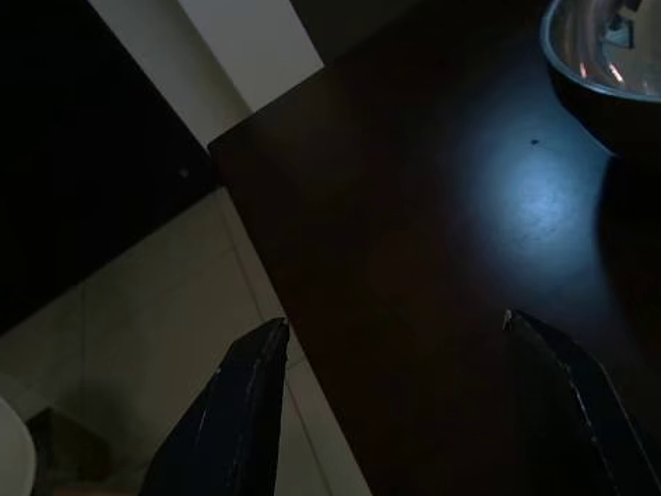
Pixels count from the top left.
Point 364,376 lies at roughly 0.25 m from the camera.
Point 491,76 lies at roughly 0.36 m from the camera.
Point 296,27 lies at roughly 0.89 m from the camera.
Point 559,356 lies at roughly 0.08 m from the camera.
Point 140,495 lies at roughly 0.07 m from the camera.
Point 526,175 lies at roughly 0.28 m from the camera.
